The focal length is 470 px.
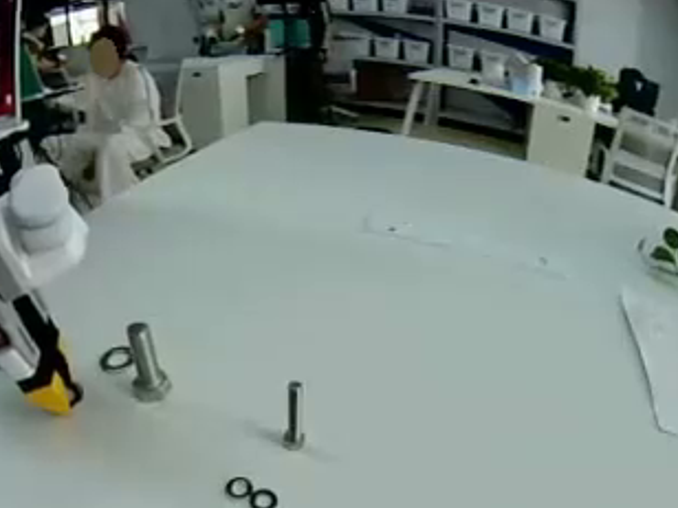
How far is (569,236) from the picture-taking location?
72.4cm

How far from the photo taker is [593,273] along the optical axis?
62.0 centimetres

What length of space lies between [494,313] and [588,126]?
8.767 ft

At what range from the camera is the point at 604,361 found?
0.442m

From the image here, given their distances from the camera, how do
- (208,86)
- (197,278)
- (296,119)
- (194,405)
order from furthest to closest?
(296,119) > (208,86) > (197,278) > (194,405)

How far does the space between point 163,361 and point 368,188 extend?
0.520 m

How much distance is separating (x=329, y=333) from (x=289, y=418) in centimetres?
14.4

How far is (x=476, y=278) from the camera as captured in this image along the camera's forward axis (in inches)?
22.27

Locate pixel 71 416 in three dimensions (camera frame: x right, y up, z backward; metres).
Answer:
(-0.223, -0.131, -0.325)

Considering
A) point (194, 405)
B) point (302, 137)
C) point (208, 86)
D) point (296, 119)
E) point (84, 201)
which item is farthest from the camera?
point (296, 119)

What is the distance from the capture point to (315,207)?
0.727 metres

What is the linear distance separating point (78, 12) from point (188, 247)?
587.5 cm

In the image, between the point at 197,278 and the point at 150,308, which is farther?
the point at 197,278

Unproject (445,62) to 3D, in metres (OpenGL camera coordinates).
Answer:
(1.298, 2.243, -4.995)

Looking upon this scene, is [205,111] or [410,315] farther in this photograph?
[205,111]

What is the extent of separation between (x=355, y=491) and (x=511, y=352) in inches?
9.11

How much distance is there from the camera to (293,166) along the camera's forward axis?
3.002ft

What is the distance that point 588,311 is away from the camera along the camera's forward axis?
20.82 inches

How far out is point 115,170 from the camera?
2.072 meters

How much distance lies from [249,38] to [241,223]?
14.418 feet

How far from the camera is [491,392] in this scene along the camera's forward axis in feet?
1.280

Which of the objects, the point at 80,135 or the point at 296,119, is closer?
the point at 80,135

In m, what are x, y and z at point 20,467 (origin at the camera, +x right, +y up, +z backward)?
(-0.245, -0.158, -0.271)
